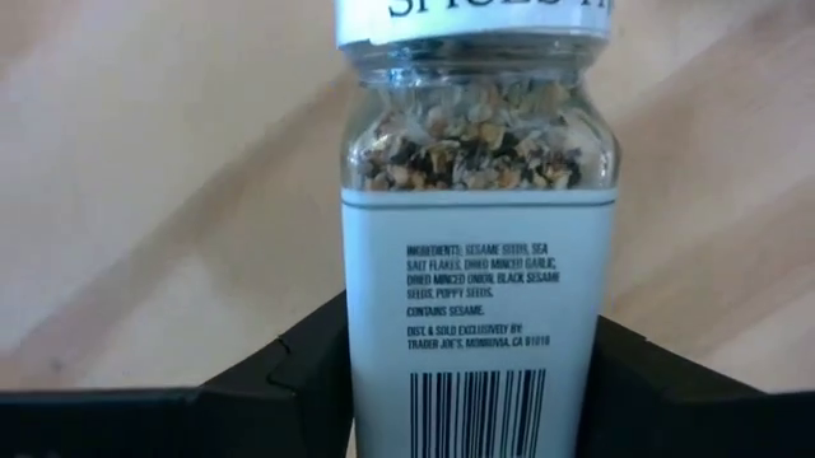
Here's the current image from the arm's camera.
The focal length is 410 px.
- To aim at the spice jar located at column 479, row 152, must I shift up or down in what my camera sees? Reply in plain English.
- For the fingers to point right at the spice jar, the wrist-cam view says move up.
